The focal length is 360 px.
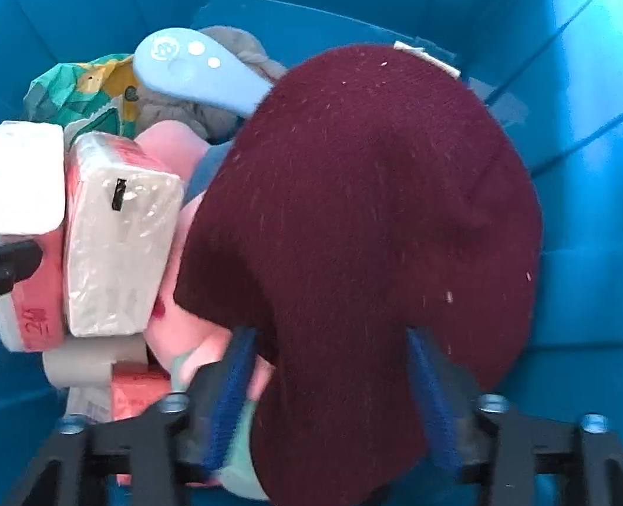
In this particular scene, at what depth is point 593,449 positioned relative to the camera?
0.165 feet

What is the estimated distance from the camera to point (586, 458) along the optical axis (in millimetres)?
49

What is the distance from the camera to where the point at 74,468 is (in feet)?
0.170

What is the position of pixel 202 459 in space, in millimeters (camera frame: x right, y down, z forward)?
(-23, 42, 63)

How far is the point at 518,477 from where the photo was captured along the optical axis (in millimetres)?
50

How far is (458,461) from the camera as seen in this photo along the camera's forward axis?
0.201 ft

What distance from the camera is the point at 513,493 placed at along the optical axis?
0.047 m

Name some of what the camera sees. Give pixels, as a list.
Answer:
- maroon knit hat [370,249]

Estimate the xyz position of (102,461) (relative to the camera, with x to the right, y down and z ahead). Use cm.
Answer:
(-4.8, 4.7, 6.2)

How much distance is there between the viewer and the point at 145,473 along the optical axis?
54 millimetres

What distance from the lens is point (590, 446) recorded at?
2.02 inches
